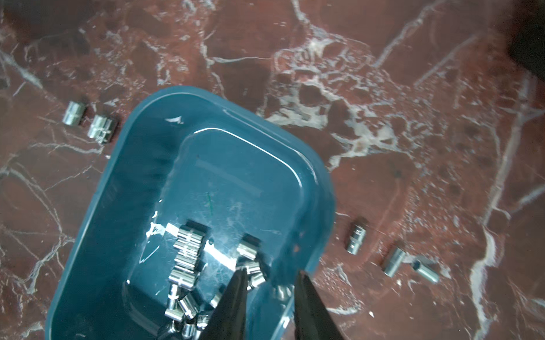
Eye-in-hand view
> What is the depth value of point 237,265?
About 20.1 centimetres.
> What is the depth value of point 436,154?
About 18.9 centimetres.
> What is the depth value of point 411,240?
About 19.4 centimetres.
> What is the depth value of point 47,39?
About 21.4 centimetres.
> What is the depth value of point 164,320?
About 20.8 centimetres.
